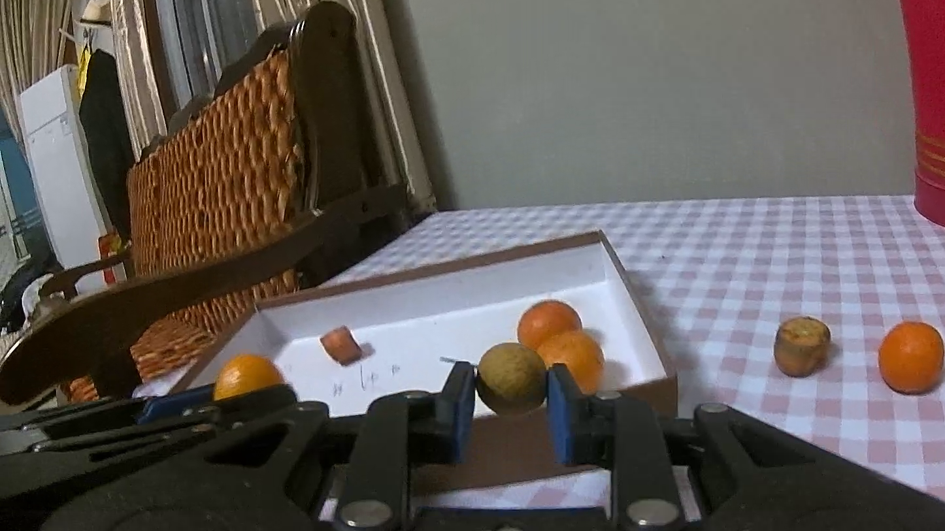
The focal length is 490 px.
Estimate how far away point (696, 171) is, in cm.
57.0
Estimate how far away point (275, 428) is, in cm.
8.0
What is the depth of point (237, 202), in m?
0.81
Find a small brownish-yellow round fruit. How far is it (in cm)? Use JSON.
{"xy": [512, 378], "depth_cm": 13.3}
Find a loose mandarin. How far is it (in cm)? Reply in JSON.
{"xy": [910, 356], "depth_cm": 17.4}
